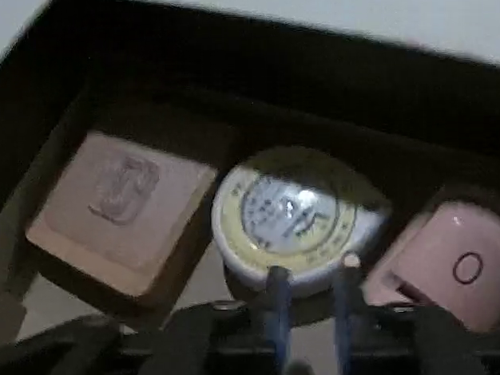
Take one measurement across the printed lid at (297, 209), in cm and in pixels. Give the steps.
Physical span ≈ 5.2 cm
Edge pixels: (233, 274), (343, 164)
Apparent span = √((343 − 233)² + (274 − 164)²) = 156 px
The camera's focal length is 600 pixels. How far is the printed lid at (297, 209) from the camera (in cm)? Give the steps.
Distance from the camera = focal length × physical span / apparent span = 600 × 5.2 / 156 = 20.0 cm
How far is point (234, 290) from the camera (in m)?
0.198
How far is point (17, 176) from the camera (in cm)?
20.7
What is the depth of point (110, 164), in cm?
21.9
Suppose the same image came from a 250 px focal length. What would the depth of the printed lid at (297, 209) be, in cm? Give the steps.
Distance from the camera = focal length × physical span / apparent span = 250 × 5.2 / 156 = 8.3 cm
